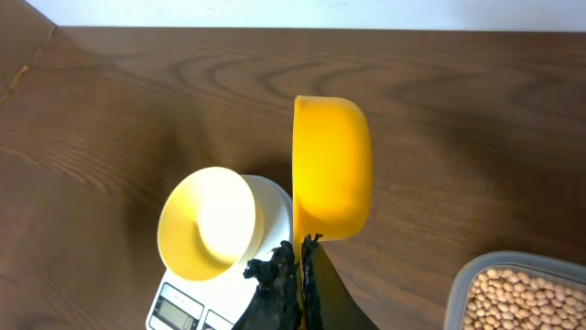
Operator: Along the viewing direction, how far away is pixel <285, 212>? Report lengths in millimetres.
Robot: roughly 329 mm
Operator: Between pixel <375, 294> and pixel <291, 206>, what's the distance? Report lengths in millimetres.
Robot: roughly 127 mm
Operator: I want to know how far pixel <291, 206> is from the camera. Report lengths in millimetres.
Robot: roughly 344 mm
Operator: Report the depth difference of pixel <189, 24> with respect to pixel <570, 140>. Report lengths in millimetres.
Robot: roughly 284 mm
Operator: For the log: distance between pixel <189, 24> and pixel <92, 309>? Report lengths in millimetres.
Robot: roughly 511 mm
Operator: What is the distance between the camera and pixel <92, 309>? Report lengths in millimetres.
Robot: roughly 410 mm
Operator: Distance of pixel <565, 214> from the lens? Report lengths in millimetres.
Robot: roughly 274 mm
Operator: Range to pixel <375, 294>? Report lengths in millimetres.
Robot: roughly 301 mm
